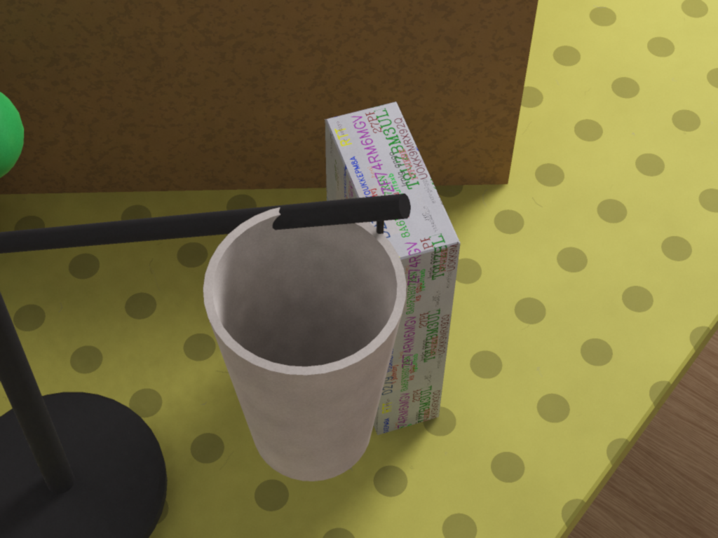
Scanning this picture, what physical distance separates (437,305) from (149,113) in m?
0.23

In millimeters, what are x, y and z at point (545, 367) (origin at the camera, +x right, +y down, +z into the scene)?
(108, 57, 777)

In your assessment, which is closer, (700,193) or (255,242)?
(255,242)

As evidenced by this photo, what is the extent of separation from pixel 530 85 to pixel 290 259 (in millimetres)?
457

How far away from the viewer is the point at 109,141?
80.2 centimetres

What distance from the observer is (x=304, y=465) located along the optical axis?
0.50 meters

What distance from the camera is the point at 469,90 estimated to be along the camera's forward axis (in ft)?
2.54

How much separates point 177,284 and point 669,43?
376 mm

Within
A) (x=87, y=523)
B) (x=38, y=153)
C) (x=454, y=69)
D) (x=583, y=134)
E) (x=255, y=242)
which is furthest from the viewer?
(x=583, y=134)

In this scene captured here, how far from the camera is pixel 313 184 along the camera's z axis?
84.4 cm

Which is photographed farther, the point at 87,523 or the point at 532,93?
the point at 532,93

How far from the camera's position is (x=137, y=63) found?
74.6 centimetres

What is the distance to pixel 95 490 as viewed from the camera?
718 mm

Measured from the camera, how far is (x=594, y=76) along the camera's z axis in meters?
0.90

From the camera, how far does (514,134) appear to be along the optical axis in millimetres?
809

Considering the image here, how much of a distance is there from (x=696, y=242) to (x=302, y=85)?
26.2 cm

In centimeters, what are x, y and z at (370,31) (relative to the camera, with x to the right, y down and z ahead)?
(0.6, -12.9, 73.1)
